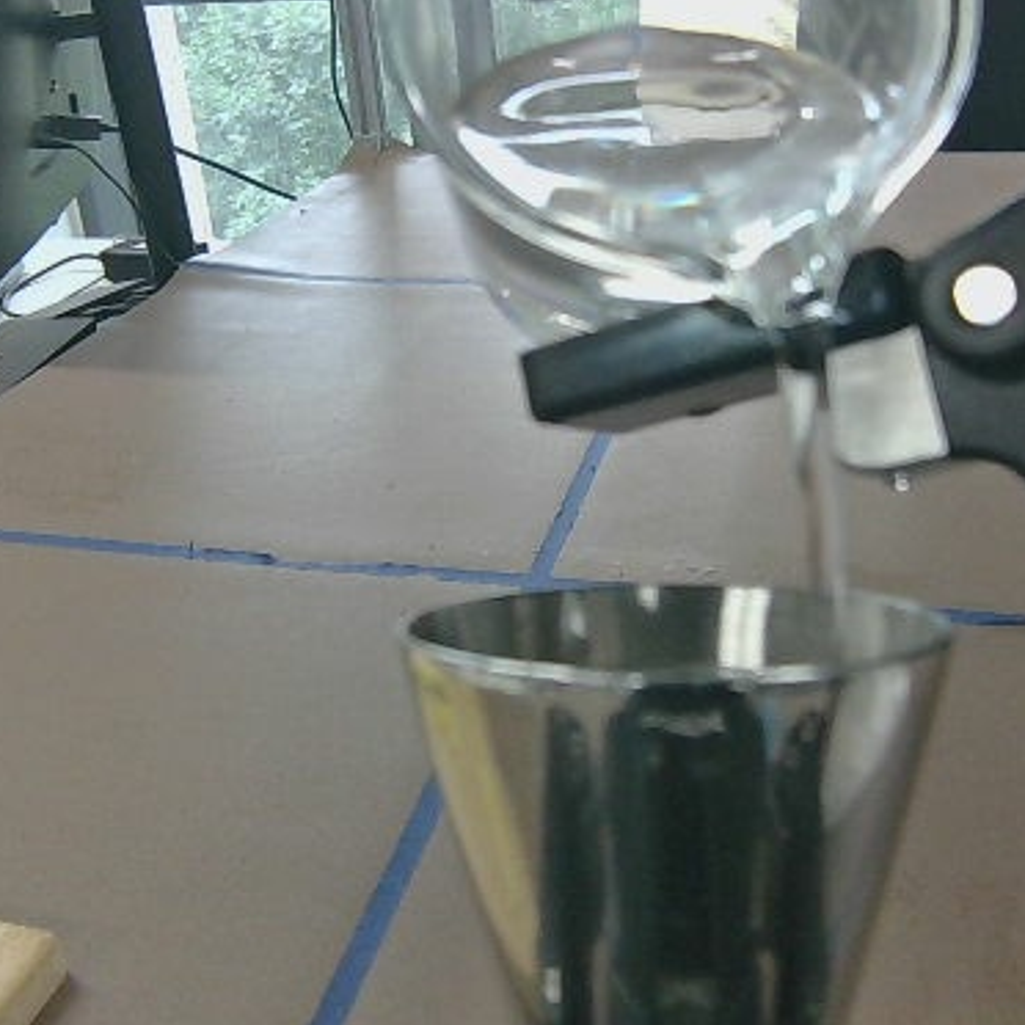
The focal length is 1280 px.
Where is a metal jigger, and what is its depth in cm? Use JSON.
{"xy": [681, 811], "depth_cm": 18.5}
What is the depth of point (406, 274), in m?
1.009
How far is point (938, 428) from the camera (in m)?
0.170
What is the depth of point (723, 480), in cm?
66.9
